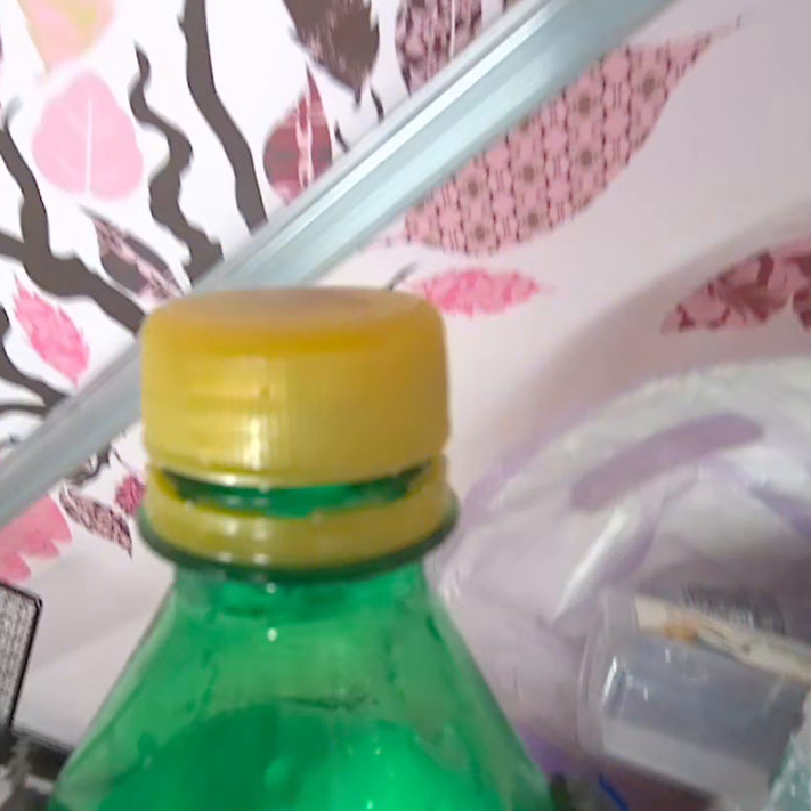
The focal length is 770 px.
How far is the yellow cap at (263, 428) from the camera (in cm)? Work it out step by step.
Real size ≈ 2.9 cm
Edge pixels: (145, 431), (449, 424)
Apparent size = sqrt((449 - 145)^2 + (431 - 424)^2) = 304 px
Depth = focal length * real size / apparent size = 770 * 2.9 / 304 = 7.3 cm
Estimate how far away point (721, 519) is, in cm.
36.7
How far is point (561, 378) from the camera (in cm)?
48.9
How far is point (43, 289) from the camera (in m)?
0.445
